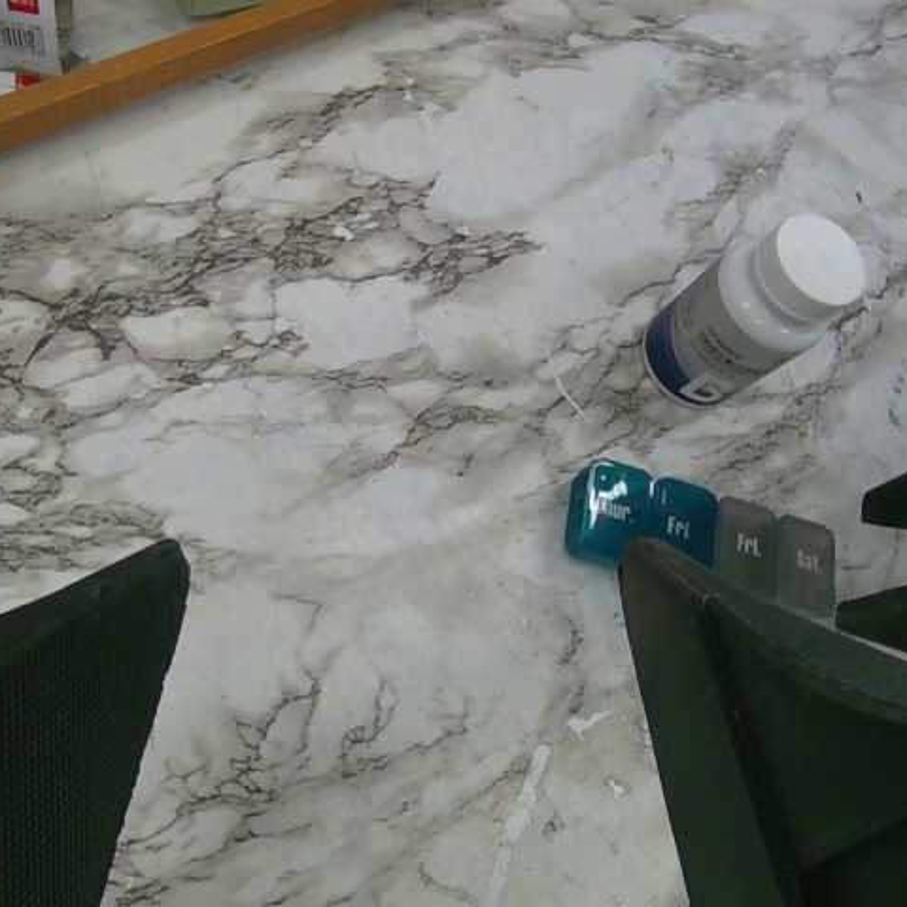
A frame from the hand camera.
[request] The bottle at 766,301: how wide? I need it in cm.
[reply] I'd put it at 4.7 cm.
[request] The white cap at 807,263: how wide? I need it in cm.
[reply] I'd put it at 3.7 cm.
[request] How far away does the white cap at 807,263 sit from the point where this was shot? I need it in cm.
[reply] It's about 26.3 cm away.
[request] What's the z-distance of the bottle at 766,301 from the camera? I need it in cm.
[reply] Depth: 27.1 cm.
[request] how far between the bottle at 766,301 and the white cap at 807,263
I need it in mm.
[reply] Approximately 18 mm.
